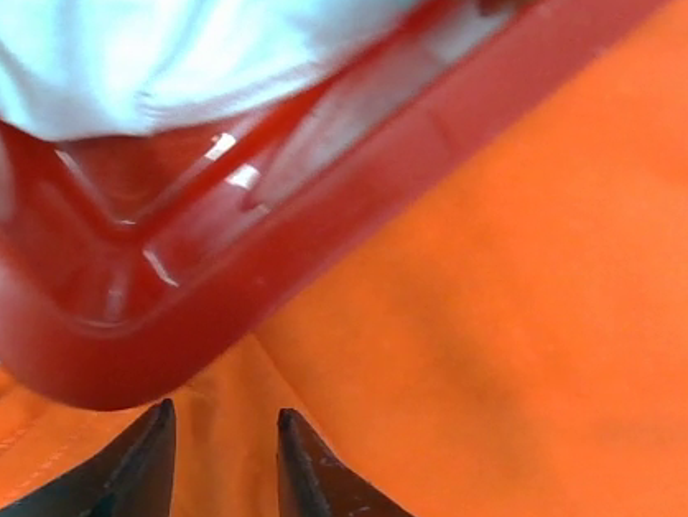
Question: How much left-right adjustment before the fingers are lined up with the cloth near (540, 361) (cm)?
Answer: Right: 9.5 cm

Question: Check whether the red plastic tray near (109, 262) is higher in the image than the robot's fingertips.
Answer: Yes

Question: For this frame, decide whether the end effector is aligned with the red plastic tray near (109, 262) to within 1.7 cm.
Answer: No

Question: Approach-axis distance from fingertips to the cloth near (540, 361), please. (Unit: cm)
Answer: 4.2 cm

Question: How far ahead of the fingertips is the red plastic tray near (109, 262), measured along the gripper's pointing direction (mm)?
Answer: 31 mm

